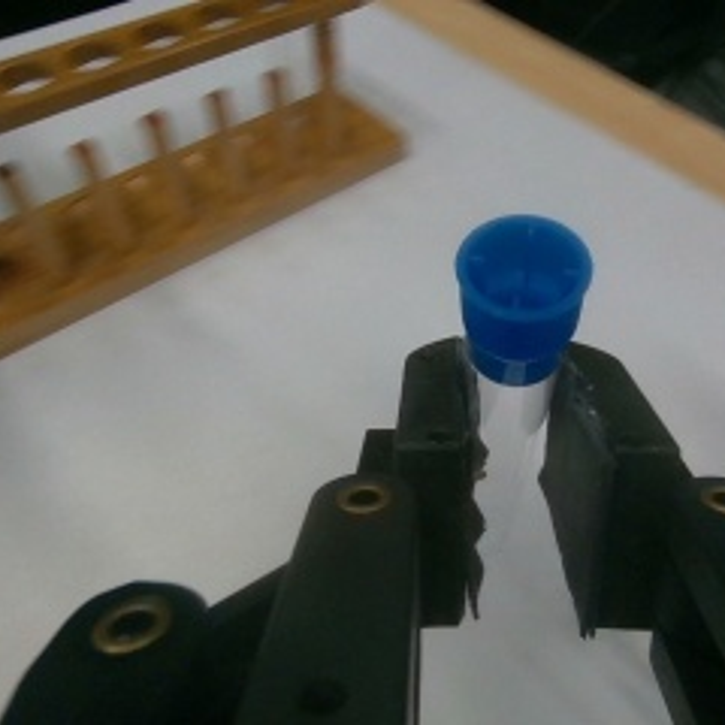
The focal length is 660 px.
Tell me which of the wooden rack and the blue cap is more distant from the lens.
the wooden rack
